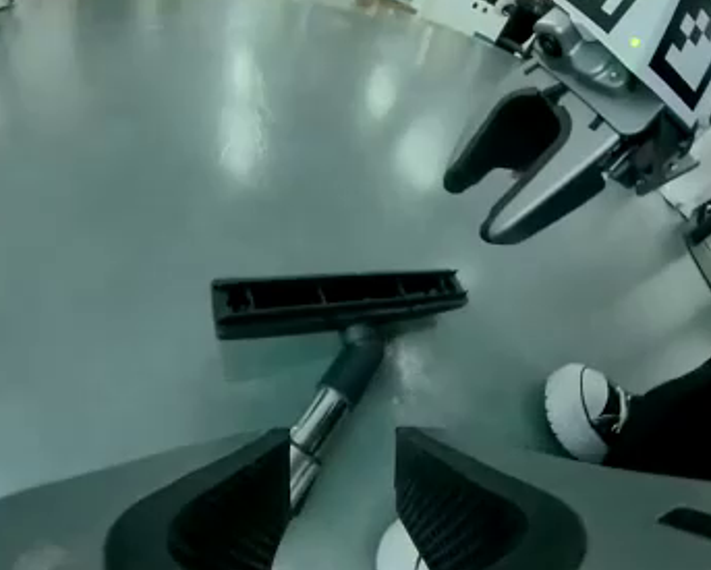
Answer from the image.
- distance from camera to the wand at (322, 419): 10 inches
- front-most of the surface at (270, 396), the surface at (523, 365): the surface at (270, 396)
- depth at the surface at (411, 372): 13 inches
